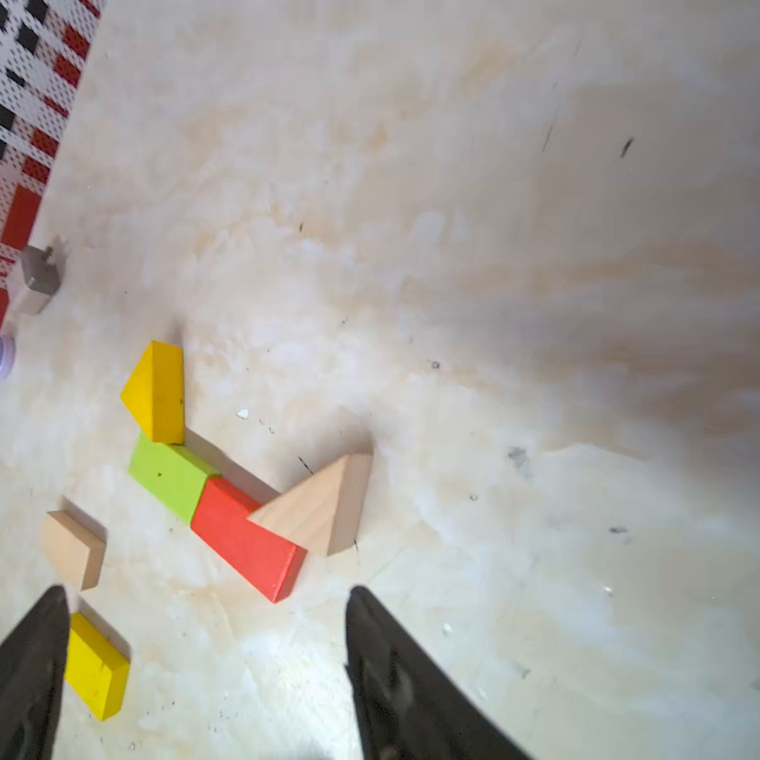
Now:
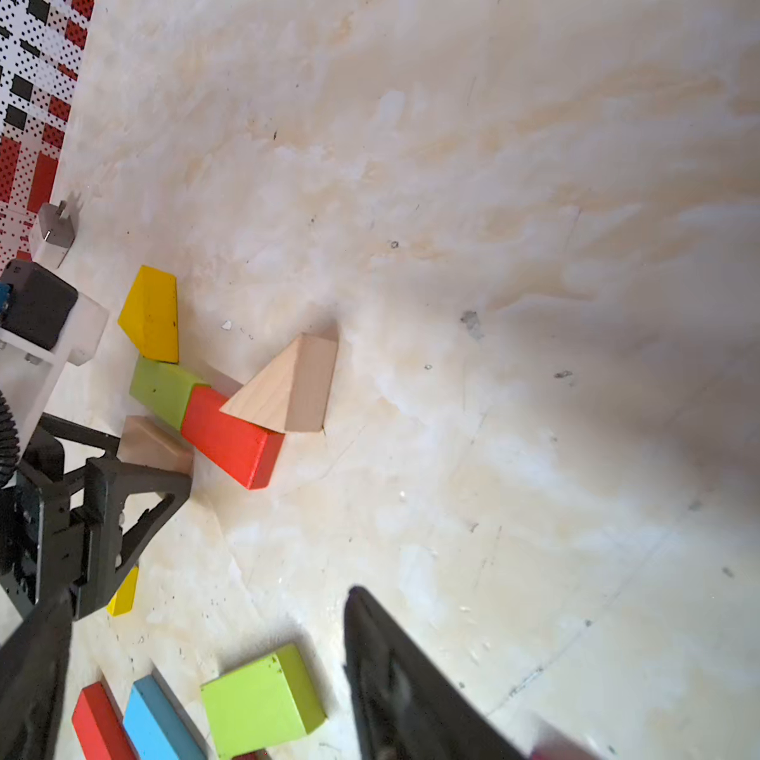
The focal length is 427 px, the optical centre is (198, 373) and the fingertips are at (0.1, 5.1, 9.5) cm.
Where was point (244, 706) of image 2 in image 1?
out of view
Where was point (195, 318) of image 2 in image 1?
[205, 398]
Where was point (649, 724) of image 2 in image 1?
out of view
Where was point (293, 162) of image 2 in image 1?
[321, 258]
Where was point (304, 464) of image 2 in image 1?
[333, 578]
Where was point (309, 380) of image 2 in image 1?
[349, 500]
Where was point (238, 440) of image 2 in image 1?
[263, 550]
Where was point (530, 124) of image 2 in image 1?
[578, 275]
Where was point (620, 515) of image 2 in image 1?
[683, 683]
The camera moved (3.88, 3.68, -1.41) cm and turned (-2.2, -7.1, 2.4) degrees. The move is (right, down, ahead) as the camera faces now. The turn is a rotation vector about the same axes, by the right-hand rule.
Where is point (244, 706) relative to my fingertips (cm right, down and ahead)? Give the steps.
Same point in image 1: out of view, so can't triangulate
Depth by eye ≈ 20.2 cm
Right of the camera ≈ 2.1 cm
Down from the camera ≈ 14.7 cm
From the fingertips = (right, down, depth) - fingertips = (2.1, 14.7, 20.2) - (0.1, 5.1, 9.5) = (2.0, 9.6, 10.7) cm
Between the fingers? no
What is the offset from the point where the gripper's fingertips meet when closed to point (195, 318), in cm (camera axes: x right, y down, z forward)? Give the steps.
Same point in image 1: (205, 398)
Lens distortion: small
Corrected for the turn = (205, 398) rotated by (2.2, 7.1, -2.4) degrees = (259, 380)
Parallax in x = 259 - 195 = 64 px
Pixels from centre = 259 - 198 = 61 px
Depth = (focal length × move right - pixels from centre × move ahead) / parallax = (427 × 3.88 - 61 × (-1.41)) / 64 = (1656.76 - (-86.01)) / 64 = 1742.77 / 64 = 27.2 cm
Right of the camera ≈ -0.2 cm
Down from the camera ≈ -3.3 cm
From the fingertips = (right, down, depth) - fingertips = (-0.2, -3.3, 27.2) - (0.1, 5.1, 9.5) = (-0.3, -8.4, 17.7) cm
Between the fingers? no
